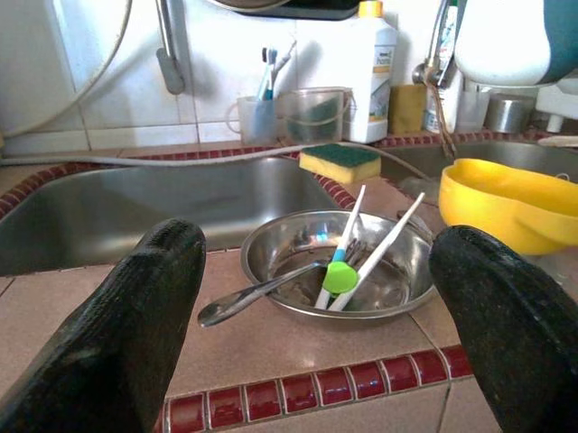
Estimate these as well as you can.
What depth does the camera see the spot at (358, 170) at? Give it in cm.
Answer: I'd estimate 47.5 cm.
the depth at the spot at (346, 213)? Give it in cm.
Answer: Its depth is about 32.4 cm.
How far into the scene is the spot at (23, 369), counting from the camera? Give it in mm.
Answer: I'd estimate 210 mm.
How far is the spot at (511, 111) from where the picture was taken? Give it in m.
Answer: Approximately 0.718 m.
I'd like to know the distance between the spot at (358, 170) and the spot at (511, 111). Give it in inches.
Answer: Roughly 17.9 in.
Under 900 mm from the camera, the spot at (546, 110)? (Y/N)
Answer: Y
